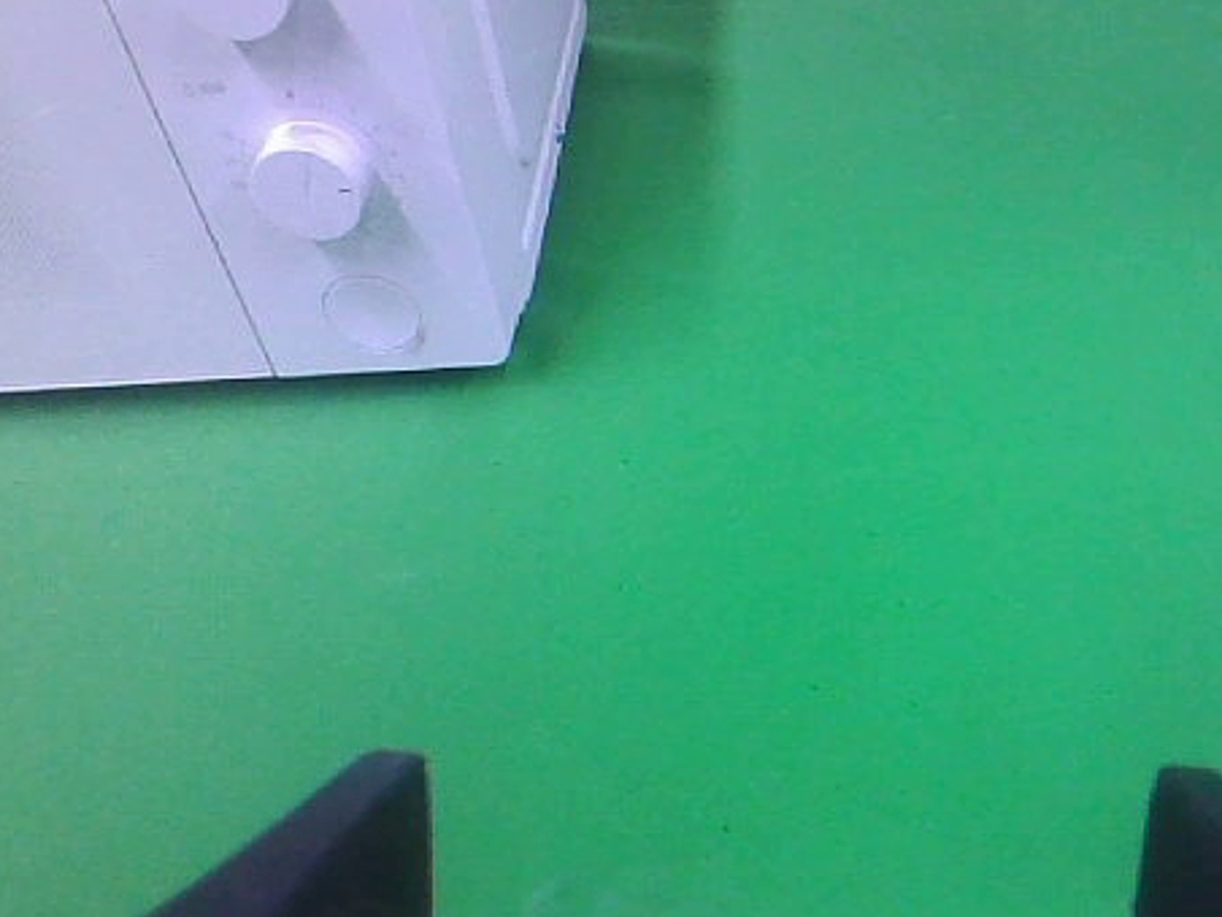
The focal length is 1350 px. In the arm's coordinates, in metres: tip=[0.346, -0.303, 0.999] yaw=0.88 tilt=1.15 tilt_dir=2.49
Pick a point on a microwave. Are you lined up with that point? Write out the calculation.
Microwave: pixel (255, 144)
Spot straight below the gripper: below the picture
Error right in the picture ≈ -0.180 m
Error up in the picture ≈ 0.339 m
Picture right, in the arm's axes = (cos(yaw), sin(yaw)) = (cos(0.88), sin(0.88)) = (0.637, 0.771)
Picture up, in the arm's axes = (-sin(yaw), cos(yaw)) = (-0.771, 0.637)
Move = error right × picture right + error up × picture up = -0.180 × (0.637, 0.771) + 0.339 × (-0.771, 0.637) = (-0.376, 0.077) m
New position = tip + move = (0.346, -0.303) + (-0.376, 0.077) = (-0.030, -0.226) m
Distance to move = √((-0.376)² + 0.077²) = 0.384 m
Lined up (within 0.02 m)? 0.384 ≥ 0.02, so no
